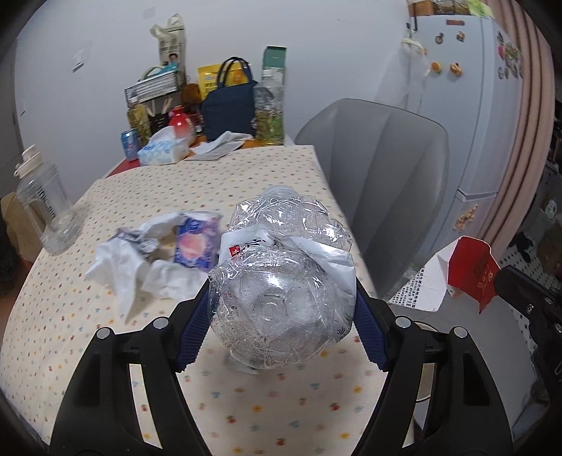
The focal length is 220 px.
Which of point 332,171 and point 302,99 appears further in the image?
point 302,99

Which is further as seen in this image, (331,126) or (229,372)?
(331,126)

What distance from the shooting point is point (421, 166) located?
0.40 meters

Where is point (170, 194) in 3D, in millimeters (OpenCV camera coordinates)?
(-231, -64, 410)

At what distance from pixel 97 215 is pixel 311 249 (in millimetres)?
508

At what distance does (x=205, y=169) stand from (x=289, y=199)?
0.43 metres

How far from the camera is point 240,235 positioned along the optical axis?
0.360ft

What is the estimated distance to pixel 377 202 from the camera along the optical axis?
543mm

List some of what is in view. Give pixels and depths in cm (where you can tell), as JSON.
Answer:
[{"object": "crushed clear bottle", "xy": [278, 277]}, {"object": "dark blue bag", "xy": [228, 109], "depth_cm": 59.8}, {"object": "purple wrapper", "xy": [197, 246], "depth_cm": 24.3}, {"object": "tissue pack", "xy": [163, 149], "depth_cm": 50.5}, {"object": "table", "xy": [246, 168], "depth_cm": 47.9}, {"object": "empty clear jar", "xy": [49, 207]}]

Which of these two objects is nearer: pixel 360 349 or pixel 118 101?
pixel 360 349

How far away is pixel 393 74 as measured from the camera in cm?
80.5

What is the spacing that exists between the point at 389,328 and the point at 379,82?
121.0 cm

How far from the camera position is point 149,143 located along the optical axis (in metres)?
0.53

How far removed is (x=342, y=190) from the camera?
0.63m

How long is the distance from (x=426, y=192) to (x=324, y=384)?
1.351ft

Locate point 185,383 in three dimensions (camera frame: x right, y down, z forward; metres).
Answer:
(-0.089, 0.149, 0.147)

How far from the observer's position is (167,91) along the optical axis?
2.208 feet

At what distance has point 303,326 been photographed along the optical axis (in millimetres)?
89
